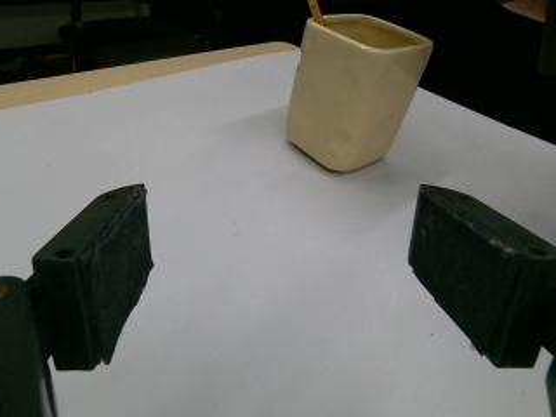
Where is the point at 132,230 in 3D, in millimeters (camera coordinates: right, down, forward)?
(-35, 5, 88)

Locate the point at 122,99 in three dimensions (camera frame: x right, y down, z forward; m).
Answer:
(-0.165, -0.115, 0.389)

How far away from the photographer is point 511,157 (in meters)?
0.422

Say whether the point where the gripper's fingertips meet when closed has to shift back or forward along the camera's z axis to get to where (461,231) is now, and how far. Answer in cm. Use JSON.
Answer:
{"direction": "back", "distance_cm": 2.3}

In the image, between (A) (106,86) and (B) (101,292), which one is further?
(A) (106,86)

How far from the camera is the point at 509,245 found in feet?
0.252

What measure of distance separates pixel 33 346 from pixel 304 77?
301 millimetres

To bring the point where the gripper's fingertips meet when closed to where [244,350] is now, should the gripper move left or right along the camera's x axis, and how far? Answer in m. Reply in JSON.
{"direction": "left", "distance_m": 0.022}

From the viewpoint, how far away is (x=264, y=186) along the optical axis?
0.314 metres

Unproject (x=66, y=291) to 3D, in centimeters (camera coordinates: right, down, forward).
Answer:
(-3.8, 1.5, 6.6)

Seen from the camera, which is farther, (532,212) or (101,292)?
(532,212)

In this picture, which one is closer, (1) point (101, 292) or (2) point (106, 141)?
(1) point (101, 292)

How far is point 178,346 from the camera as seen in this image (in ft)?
0.649

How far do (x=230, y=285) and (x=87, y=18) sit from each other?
1.570m

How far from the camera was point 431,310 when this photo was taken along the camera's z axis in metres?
0.244

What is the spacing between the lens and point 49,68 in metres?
1.748

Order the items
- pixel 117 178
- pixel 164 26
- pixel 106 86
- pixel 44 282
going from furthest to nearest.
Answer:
pixel 164 26
pixel 106 86
pixel 117 178
pixel 44 282

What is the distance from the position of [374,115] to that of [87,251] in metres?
0.274

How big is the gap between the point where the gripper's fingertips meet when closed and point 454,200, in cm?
4.4

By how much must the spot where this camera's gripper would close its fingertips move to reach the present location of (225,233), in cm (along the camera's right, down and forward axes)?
(-4.2, 1.6, 15.5)

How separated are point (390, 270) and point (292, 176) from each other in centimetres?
11.7

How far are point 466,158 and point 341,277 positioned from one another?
0.235 metres

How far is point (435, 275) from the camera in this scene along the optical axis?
100mm

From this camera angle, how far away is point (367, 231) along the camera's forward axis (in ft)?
0.956

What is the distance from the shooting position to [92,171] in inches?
11.65

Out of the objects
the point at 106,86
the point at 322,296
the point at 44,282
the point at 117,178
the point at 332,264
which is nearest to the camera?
the point at 44,282

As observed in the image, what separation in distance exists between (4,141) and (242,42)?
102.9 cm
